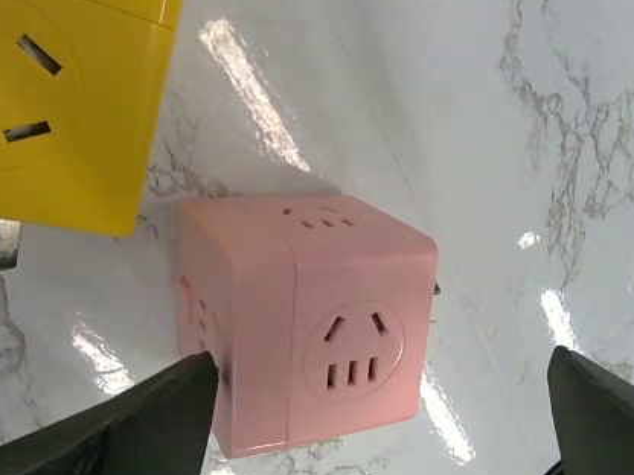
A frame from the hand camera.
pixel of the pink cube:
(x=310, y=321)
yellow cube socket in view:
Yes
